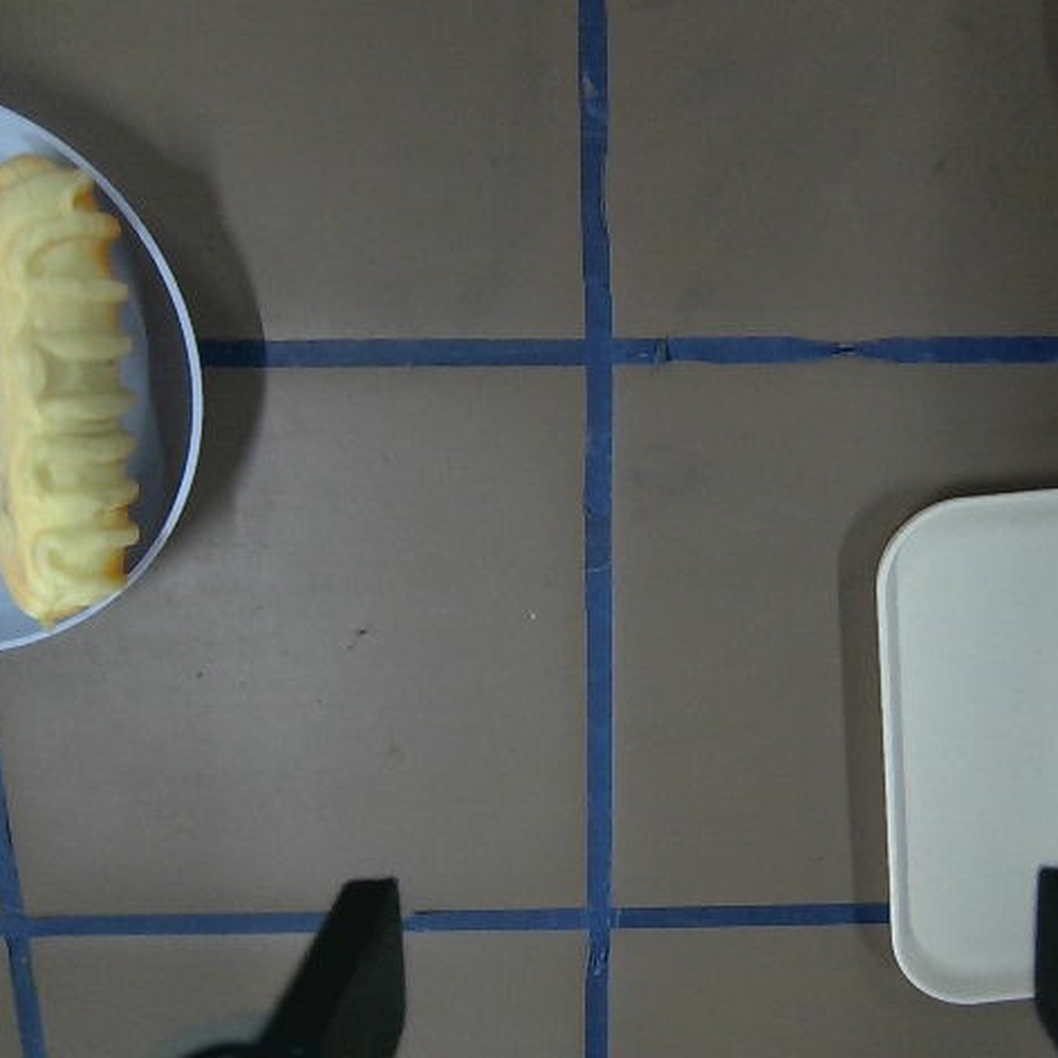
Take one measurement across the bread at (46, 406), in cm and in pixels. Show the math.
True size ≈ 15.1 cm
Opposite edges: (35, 157), (57, 620)
Apparent size = √((57 − 35)² + (620 − 157)²) = 464 px
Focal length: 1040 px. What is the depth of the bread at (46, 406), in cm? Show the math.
Depth = focal length × true size / apparent size = 1040 × 15.1 / 464 = 33.8 cm
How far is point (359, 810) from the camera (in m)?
0.42
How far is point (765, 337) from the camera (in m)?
0.39
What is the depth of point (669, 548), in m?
0.40
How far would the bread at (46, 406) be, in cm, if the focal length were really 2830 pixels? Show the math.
Depth = focal length × true size / apparent size = 2830 × 15.1 / 464 = 92.1 cm
